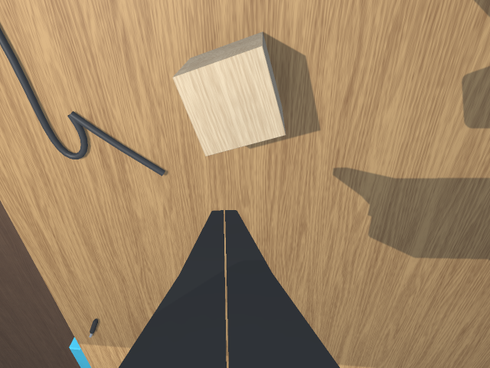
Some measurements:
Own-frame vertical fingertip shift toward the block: up
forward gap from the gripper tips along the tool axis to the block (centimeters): 9
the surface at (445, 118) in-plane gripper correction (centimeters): right by 19, then up by 1
